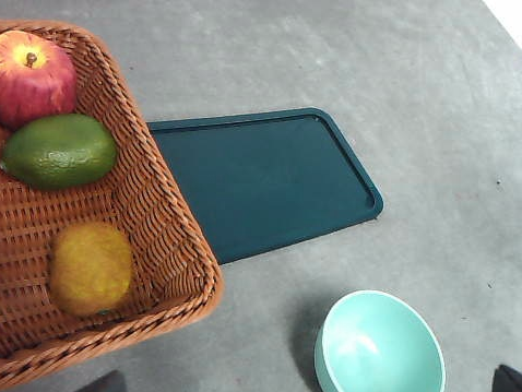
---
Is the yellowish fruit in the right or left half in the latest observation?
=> left
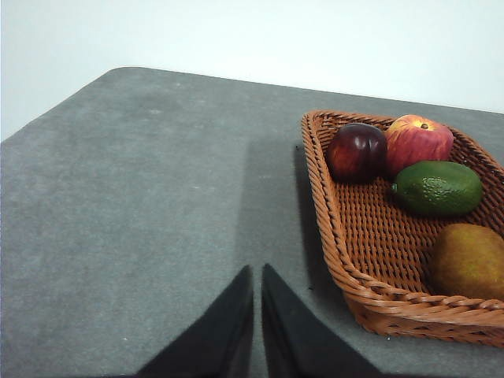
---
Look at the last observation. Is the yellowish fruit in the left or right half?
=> right
